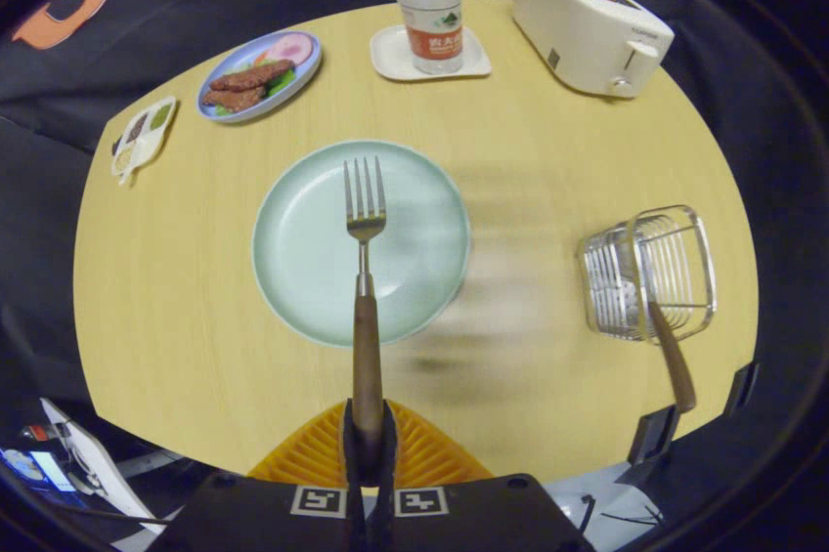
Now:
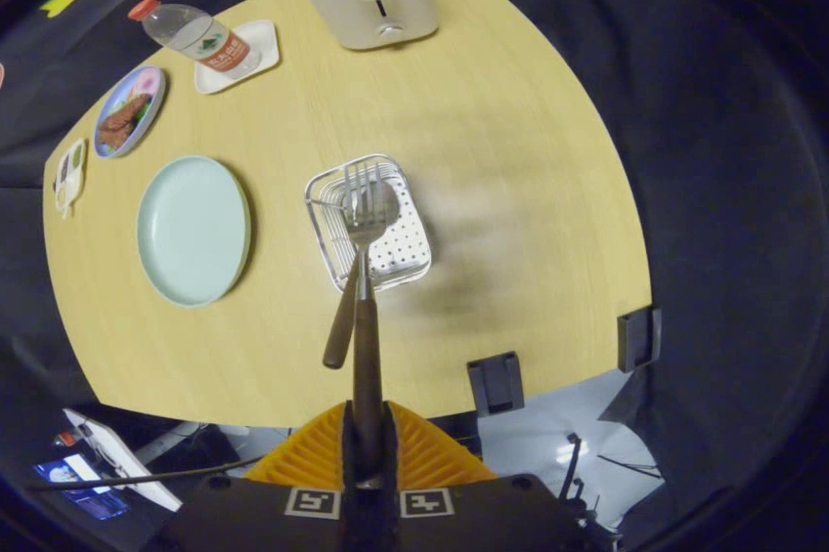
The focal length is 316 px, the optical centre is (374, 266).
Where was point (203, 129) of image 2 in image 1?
[381, 116]
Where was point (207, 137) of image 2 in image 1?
[387, 125]
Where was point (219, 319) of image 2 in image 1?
hidden
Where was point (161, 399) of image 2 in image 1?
[207, 447]
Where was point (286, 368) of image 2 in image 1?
[458, 438]
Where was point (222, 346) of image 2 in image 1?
hidden
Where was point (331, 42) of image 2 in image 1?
[544, 75]
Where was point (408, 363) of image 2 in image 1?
[599, 425]
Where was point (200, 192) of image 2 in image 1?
[385, 194]
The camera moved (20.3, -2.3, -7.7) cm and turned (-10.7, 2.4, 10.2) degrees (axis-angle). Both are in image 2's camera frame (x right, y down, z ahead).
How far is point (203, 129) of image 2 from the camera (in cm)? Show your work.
Match in image 1: (381, 116)
Lens distortion: too large to triangulate
Depth by eye ≈ 35.1 cm
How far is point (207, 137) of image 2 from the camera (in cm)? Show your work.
Match in image 1: (387, 125)
Lens distortion: too large to triangulate
Depth by eye ≈ 35.1 cm
